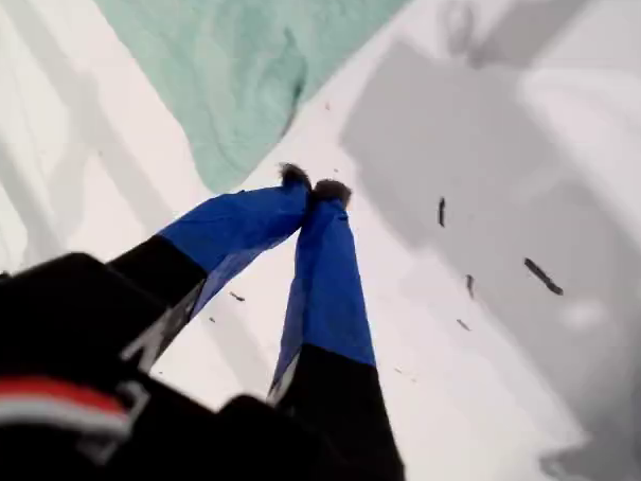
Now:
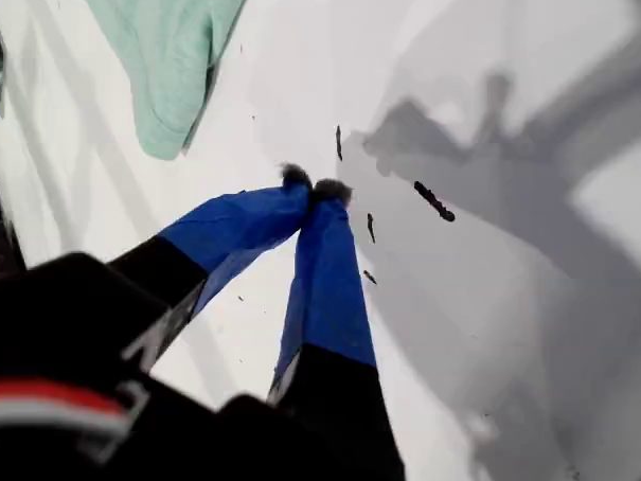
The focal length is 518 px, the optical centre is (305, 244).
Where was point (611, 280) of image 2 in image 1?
out of view
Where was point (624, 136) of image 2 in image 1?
out of view
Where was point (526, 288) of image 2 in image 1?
[630, 340]
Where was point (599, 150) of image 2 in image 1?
out of view
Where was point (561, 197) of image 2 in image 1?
out of view
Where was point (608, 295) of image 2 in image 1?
out of view
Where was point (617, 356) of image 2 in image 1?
out of view
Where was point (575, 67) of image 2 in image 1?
out of view
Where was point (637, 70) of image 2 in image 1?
out of view
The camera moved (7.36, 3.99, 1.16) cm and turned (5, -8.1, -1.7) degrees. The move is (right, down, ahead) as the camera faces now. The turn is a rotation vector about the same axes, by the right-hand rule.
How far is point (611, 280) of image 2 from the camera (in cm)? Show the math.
In image 1: out of view, so can't triangulate
Estimated depth ≈ 13.3 cm
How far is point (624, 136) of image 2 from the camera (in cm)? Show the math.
In image 1: out of view, so can't triangulate
Estimated depth ≈ 12.5 cm
